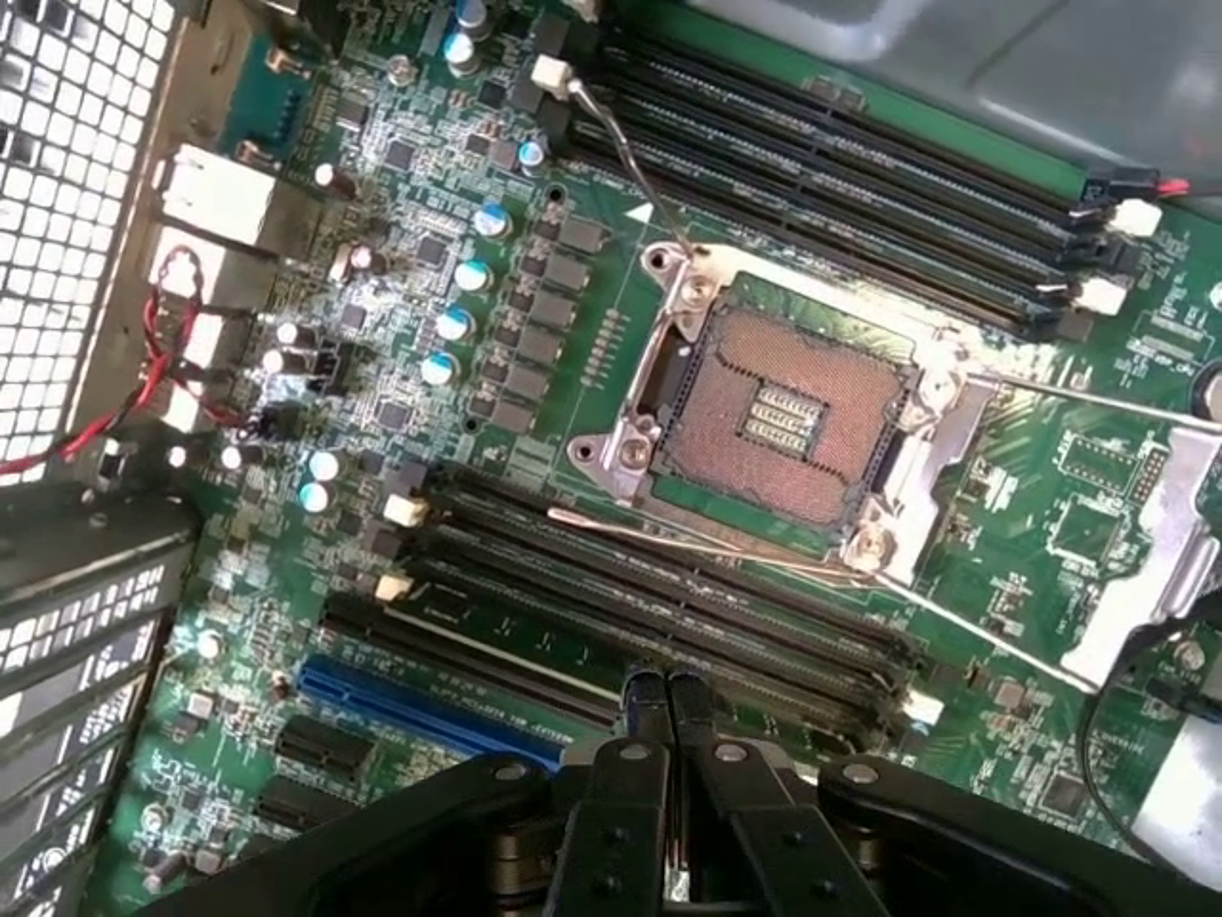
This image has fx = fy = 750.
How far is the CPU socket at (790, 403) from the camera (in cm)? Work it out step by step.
Actual size ≈ 8.8 cm
Edges: (641, 361), (964, 453)
Size in pixels = √((964 - 641)² + (453 - 361)²) = 336 px
Depth = focal length · actual size / size in pixels = 750 · 8.8 / 336 = 19.6 cm
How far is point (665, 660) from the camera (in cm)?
21.4
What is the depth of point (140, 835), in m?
0.227
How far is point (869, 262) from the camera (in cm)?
19.8
